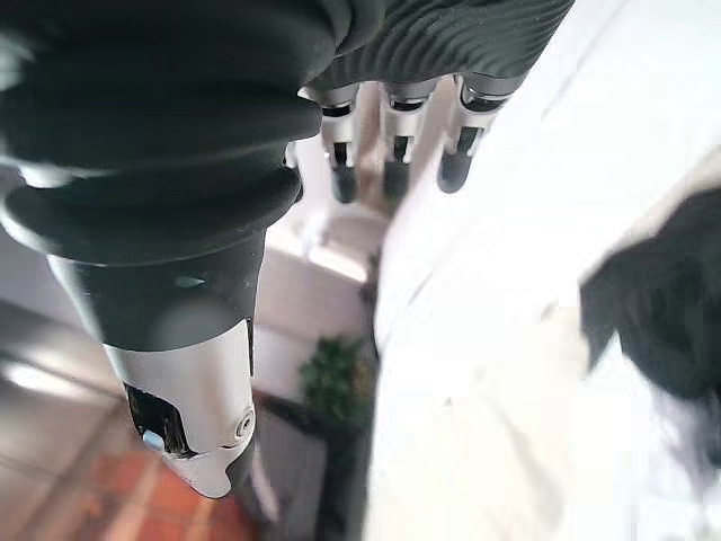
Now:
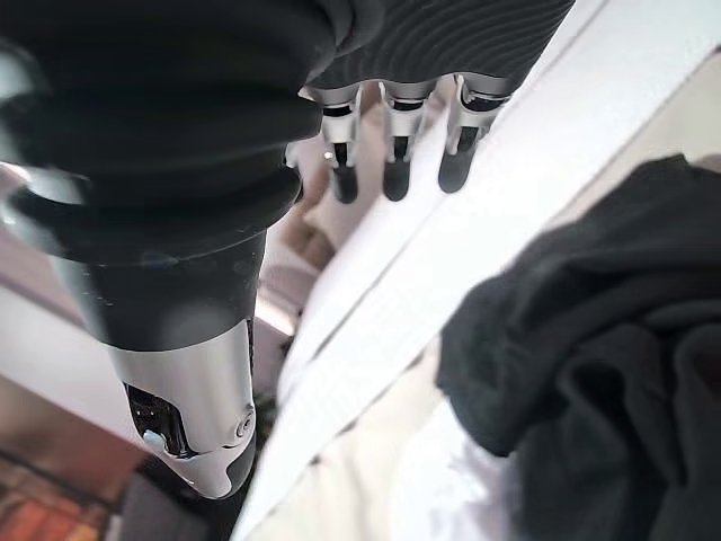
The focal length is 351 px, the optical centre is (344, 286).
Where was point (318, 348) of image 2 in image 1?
[413, 293]
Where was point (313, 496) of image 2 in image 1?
[457, 432]
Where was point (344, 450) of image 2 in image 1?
[483, 394]
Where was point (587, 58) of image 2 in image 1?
out of view
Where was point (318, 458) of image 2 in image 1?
[450, 399]
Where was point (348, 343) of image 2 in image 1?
[452, 289]
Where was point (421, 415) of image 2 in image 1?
[572, 366]
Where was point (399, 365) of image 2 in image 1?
[528, 315]
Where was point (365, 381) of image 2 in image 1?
[488, 329]
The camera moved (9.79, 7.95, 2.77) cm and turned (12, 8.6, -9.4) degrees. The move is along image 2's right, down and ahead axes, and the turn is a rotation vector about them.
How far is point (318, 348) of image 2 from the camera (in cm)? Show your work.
Match in image 1: (413, 293)
Lens distortion: small
With the camera's turn undone = (413, 293) rotated by (-12, -8.6, 9.4) degrees = (353, 374)
Disparity in x = 353 - 318 = 35 px
Pixels from centre = 353 - 344 = 9 px
Depth = (focal length × move right - pixels from centre × move ahead) / disparity = (351 × 9.79 - 9 × 2.77) / 35 = (3436.29 - 24.93) / 35 = 3411.36 / 35 = 97.5 cm
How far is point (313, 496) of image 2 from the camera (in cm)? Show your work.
Match in image 1: (457, 432)
Lens distortion: small
With the camera's turn undone = (457, 432) rotated by (-12, -8.6, 9.4) degrees = (378, 535)
Disparity in x = 378 - 313 = 65 px
Pixels from centre = 378 - 344 = 34 px
Depth = (focal length × move right - pixels from centre × move ahead) / disparity = (351 × 9.79 - 34 × 2.77) / 65 = (3436.29 - 94.18) / 65 = 3342.11 / 65 = 51.4 cm
